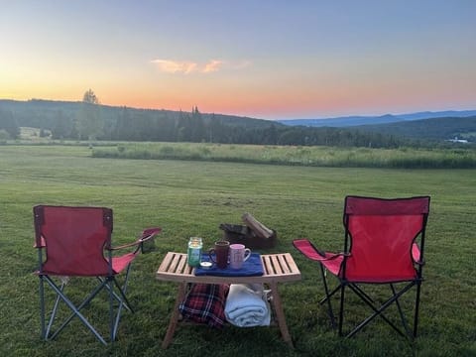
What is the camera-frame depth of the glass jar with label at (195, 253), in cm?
291.6
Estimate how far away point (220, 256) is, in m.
2.89
